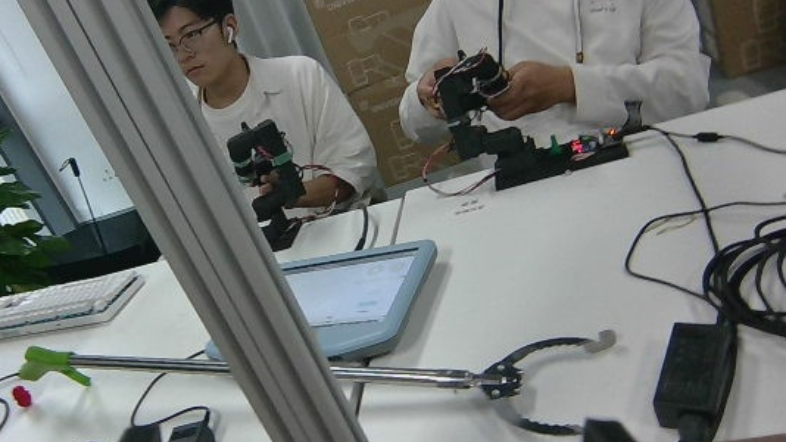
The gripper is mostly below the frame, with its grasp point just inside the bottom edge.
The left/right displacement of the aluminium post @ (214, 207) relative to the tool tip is 7.7 cm to the left.
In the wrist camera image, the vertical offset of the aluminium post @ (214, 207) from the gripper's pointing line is 1.8 cm up.
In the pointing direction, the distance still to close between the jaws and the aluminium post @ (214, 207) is 26.8 cm.
